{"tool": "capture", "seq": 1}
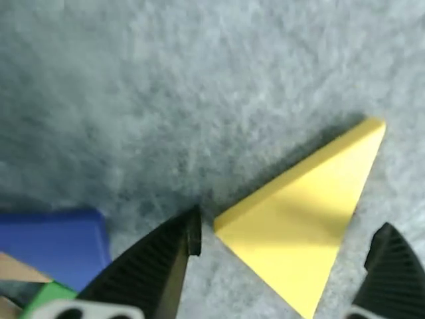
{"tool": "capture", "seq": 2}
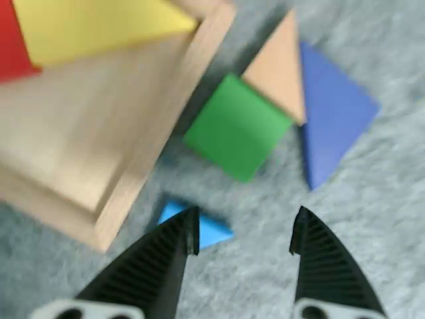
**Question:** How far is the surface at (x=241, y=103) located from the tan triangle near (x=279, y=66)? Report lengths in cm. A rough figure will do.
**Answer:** The distance is about 2 cm.

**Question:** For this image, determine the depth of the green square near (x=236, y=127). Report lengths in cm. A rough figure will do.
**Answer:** I'd say 13 cm.

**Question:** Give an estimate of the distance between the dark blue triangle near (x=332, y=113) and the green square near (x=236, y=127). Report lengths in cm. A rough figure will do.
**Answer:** Just about 4 cm.

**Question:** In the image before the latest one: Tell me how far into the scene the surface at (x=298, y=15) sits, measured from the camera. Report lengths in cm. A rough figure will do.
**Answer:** Estimated at 9 cm.

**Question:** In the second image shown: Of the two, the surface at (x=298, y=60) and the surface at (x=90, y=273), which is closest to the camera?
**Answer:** The surface at (x=298, y=60).

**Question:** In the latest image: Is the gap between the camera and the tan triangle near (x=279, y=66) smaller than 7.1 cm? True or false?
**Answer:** False.

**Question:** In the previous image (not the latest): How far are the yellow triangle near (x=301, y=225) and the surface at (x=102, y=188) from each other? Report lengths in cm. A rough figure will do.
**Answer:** Approximately 8 cm.

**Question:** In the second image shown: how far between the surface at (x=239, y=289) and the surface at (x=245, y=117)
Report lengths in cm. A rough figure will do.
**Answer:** Best guess: 9 cm.

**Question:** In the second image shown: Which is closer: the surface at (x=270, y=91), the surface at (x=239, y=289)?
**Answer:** The closer one is the surface at (x=270, y=91).

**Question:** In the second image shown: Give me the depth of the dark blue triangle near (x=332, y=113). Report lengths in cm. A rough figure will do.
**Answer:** Roughly 13 cm.

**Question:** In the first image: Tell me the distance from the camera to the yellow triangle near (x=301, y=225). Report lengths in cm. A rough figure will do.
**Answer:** 11 cm, roughly.

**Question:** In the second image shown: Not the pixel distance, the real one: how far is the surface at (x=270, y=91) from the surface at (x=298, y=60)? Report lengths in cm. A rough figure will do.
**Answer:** Best guess: 2 cm.

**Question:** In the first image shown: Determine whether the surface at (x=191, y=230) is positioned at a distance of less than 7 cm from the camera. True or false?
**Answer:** False.

